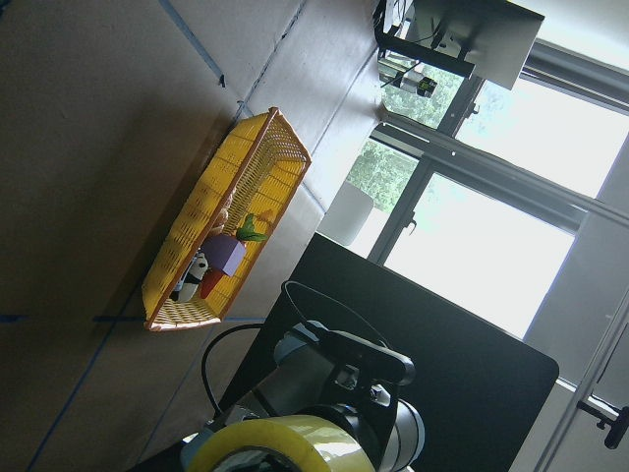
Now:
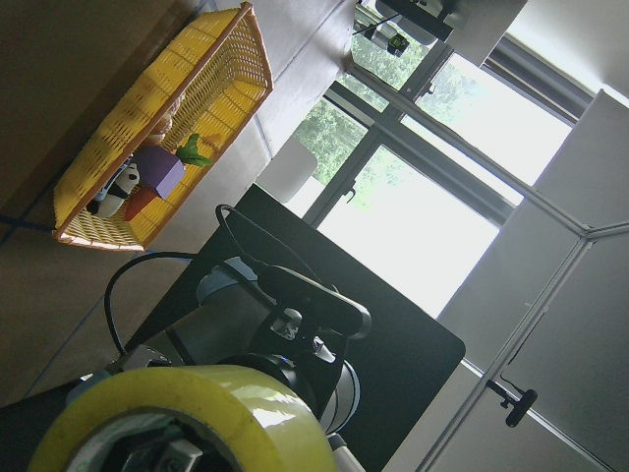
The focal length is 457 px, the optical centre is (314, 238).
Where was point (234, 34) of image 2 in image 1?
[269, 129]
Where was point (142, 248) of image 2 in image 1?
[219, 320]
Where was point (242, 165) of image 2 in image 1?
[298, 226]
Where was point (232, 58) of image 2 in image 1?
[271, 145]
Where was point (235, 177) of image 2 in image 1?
[293, 237]
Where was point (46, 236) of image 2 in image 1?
[140, 326]
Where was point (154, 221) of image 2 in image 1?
[226, 295]
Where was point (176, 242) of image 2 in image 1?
[249, 305]
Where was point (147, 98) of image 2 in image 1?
[205, 201]
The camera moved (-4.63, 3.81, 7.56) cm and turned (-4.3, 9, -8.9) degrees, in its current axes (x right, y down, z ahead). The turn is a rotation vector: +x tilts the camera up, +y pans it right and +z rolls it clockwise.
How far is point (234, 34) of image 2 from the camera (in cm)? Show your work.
Same point in image 1: (269, 129)
Lens distortion: small
Without the rotation = (269, 129) rotated by (4.3, -9, 8.9) degrees = (214, 77)
Disparity in y = 77 - 34 = 43 px
Pixels from centre = 77 - 238 = -161 px
Depth = (focal length · move down - pixels from centre · move ahead) / disparity = (457 · 3.81 - (-161) · 7.56) / 43 = (1741.17 - (-1217.16)) / 43 = 2958.33 / 43 = 68.8 cm
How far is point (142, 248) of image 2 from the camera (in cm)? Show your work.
Same point in image 1: (219, 320)
Lens distortion: small
Without the rotation = (219, 320) rotated by (4.3, -9, 8.9) degrees = (133, 266)
Disparity in y = 266 - 248 = 18 px
Pixels from centre = 266 - 238 = 28 px
Depth = (focal length · move down - pixels from centre · move ahead) / disparity = (457 · 3.81 - 28 · 7.56) / 18 = (1741.17 - 211.68) / 18 = 1529.49 / 18 = 85.0 cm
